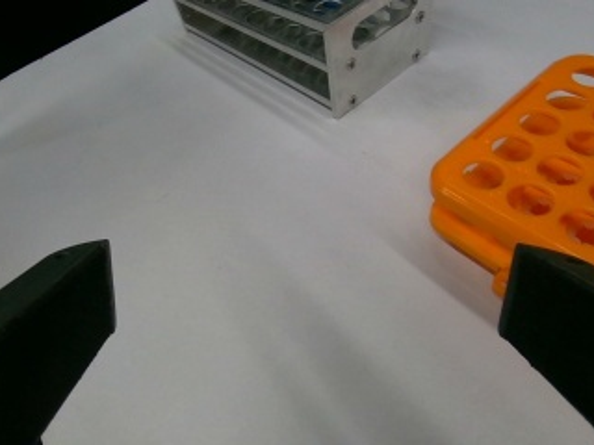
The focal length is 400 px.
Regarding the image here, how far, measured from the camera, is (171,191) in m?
0.295

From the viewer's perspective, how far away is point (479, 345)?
19.8cm

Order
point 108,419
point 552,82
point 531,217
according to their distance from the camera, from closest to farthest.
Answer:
point 531,217
point 108,419
point 552,82

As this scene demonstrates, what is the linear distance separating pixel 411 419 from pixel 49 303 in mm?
167

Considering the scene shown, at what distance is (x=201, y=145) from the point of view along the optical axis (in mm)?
320

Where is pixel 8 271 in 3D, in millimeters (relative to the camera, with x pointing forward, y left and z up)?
(276, 211, -36)

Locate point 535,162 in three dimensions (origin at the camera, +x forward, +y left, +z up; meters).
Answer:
(0.195, -0.110, 0.028)

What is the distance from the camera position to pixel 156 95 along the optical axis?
14.76 inches

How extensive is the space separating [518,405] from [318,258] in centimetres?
11.7

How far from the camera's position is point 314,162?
0.287m

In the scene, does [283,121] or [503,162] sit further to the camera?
[283,121]

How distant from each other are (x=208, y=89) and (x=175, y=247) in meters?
0.170

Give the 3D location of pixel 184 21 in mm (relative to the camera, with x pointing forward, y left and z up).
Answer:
(422, 120, 216)

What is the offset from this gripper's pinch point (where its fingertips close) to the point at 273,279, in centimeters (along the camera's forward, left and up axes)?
(12.5, 1.4, -2.5)

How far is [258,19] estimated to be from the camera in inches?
12.29

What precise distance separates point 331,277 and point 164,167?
0.166 meters

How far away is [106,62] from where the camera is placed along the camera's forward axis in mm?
432

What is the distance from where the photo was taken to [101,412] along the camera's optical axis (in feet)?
0.675

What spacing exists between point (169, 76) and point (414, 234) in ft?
0.944

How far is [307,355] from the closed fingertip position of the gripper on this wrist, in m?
0.112

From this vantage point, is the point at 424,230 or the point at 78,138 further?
the point at 78,138

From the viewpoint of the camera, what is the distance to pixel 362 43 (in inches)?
11.20

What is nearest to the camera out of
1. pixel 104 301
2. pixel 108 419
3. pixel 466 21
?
pixel 104 301

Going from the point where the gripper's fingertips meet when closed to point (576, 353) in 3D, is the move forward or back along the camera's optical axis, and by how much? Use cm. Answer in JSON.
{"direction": "back", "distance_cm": 3.4}

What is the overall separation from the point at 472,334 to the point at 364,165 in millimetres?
126

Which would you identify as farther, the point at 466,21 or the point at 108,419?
the point at 466,21

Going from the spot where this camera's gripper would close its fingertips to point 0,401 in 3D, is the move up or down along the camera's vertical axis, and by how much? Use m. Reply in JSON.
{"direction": "down", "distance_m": 0.018}
